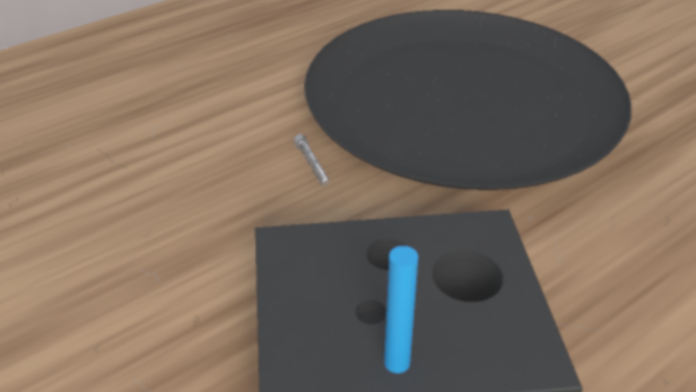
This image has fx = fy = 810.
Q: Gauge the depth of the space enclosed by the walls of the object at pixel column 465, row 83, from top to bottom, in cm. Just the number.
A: 1.0
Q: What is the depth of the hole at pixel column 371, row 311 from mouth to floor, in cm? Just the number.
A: 0.5
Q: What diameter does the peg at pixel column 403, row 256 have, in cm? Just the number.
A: 0.7
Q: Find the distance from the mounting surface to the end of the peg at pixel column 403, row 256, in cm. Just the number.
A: 4.3
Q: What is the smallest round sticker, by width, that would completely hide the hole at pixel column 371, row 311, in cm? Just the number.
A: 1.0
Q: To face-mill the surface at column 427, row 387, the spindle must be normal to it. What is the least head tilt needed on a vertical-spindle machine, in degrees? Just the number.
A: 0
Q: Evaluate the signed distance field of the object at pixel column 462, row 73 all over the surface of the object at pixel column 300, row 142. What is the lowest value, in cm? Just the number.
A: 0.8
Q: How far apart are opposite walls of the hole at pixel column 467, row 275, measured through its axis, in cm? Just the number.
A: 2.3
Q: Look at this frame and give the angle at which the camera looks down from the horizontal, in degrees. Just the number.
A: 40
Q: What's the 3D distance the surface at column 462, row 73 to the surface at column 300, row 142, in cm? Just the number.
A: 10.1
